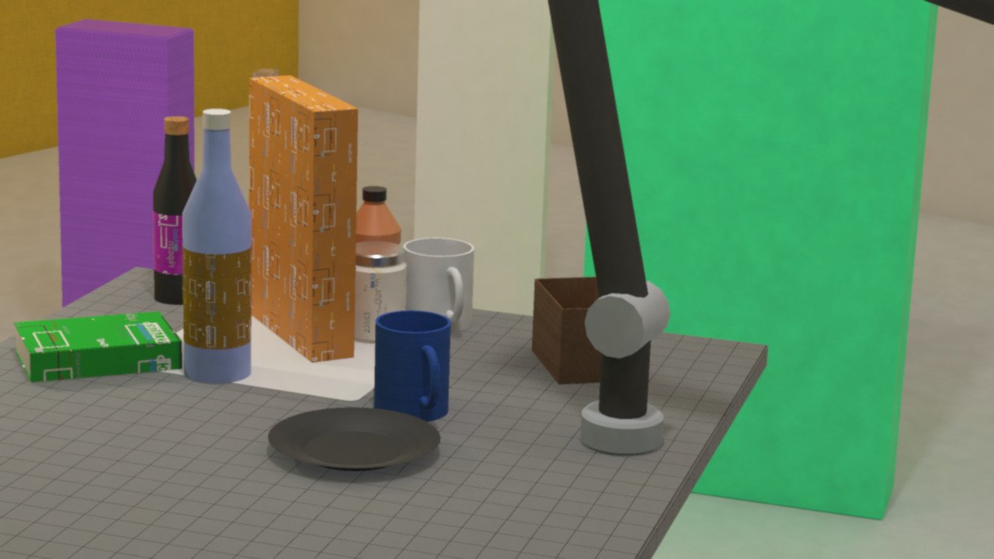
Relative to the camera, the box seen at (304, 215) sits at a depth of 2.40m.
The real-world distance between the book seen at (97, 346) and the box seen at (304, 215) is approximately 0.28m.
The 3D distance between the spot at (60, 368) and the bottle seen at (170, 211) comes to 0.33m.
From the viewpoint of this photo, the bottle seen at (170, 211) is 2.59m away.
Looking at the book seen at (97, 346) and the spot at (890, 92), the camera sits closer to the book seen at (97, 346).
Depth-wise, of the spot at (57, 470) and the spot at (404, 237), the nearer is the spot at (57, 470).
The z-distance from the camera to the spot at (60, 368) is 2.34m.
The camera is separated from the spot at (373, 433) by 2.20m.
